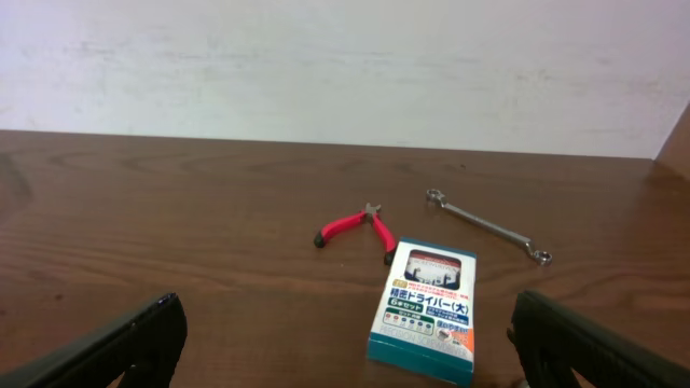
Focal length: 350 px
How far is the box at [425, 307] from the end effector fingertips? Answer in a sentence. The distance separating the box at [425, 307] from the fingertips is 20.9 cm.
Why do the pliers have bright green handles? The pliers' handles are actually pinkish red with black tips, not green.
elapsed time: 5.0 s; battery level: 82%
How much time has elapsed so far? 5.0 seconds have elapsed.
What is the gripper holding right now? Nothing that can be seen.
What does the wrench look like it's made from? It seems to be made of shiny metal.
